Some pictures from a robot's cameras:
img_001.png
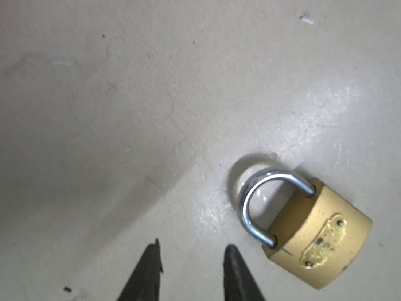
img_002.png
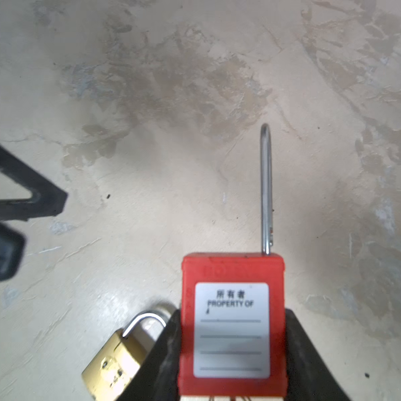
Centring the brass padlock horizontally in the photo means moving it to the right.
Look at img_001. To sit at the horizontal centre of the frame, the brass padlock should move left.
